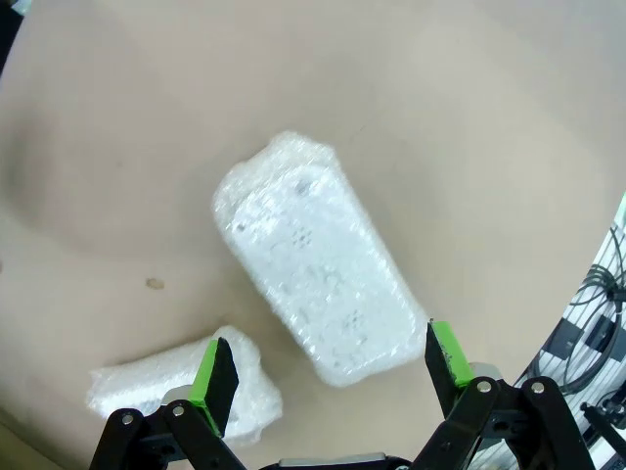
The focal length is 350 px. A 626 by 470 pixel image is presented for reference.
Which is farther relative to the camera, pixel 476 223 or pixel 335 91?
pixel 476 223

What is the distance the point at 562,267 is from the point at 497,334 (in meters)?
0.089

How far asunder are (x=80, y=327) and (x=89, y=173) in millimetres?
148

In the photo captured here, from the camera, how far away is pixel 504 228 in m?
0.260

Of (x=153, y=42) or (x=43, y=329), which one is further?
(x=43, y=329)

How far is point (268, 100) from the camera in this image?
234 millimetres

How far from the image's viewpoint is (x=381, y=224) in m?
0.258

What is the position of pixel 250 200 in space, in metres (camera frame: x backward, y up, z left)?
(-0.200, 0.022, 0.035)

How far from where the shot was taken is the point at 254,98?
0.233 meters

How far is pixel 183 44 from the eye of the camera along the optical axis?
0.724 ft

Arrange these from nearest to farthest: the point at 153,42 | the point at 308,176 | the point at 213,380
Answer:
1. the point at 213,380
2. the point at 308,176
3. the point at 153,42

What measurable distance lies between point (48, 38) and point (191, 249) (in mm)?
236

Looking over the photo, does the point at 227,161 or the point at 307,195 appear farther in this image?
the point at 227,161

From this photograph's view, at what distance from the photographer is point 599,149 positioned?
9.45 inches

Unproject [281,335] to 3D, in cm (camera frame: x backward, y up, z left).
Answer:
(-28.1, -7.9, 2.6)

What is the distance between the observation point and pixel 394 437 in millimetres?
318

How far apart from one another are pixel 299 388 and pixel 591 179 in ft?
1.076

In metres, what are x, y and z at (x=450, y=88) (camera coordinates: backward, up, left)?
(-0.231, 0.110, -0.101)

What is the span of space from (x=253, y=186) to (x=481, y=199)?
0.174 meters

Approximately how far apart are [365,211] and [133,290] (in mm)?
200

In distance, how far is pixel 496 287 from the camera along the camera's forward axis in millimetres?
273

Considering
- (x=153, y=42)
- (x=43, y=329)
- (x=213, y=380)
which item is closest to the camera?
(x=213, y=380)

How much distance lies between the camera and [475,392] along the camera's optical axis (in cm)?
9.1
